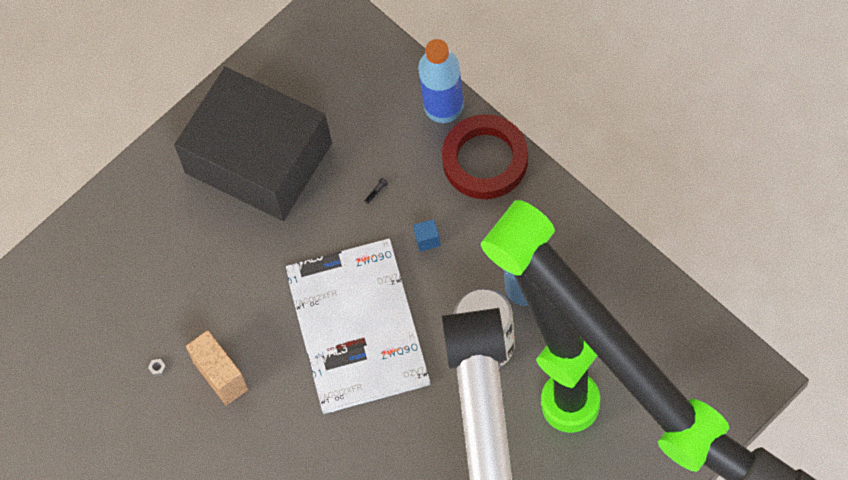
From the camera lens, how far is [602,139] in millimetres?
3955

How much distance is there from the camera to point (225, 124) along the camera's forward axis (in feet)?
9.550

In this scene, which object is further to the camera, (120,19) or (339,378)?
(120,19)

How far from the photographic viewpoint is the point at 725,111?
3961 millimetres

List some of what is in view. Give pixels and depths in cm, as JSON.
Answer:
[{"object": "bottle", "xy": [441, 82], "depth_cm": 288.8}]

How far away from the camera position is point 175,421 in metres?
2.848

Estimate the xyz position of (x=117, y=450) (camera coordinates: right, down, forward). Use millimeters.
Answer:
(-393, 270, 2837)

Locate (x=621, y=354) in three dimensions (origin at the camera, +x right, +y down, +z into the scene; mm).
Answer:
(219, 127, 2455)

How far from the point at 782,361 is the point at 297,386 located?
62.4cm

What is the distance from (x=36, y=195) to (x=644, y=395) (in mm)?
1799

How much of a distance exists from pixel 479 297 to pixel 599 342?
345 millimetres

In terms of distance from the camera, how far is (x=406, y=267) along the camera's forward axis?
2.912 meters

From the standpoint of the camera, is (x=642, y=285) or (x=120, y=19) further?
(x=120, y=19)

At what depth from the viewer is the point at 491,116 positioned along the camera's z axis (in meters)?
2.965

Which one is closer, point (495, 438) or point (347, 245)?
point (495, 438)

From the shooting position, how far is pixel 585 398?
276.2 centimetres

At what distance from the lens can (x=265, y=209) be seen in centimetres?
294.3

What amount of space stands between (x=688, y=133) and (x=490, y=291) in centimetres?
126.5
